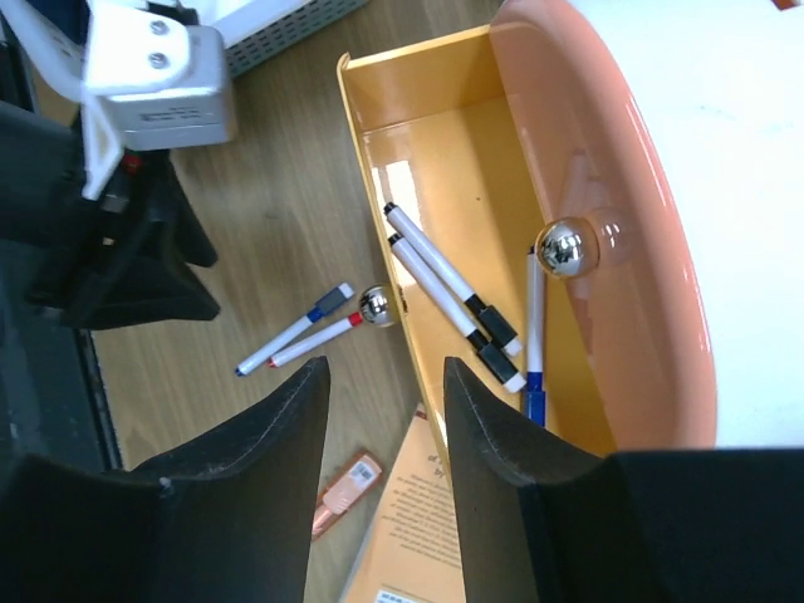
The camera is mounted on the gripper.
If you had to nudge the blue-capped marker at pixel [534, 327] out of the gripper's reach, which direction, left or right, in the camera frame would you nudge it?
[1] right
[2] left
1
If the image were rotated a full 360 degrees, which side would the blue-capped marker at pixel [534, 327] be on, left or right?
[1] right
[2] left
1
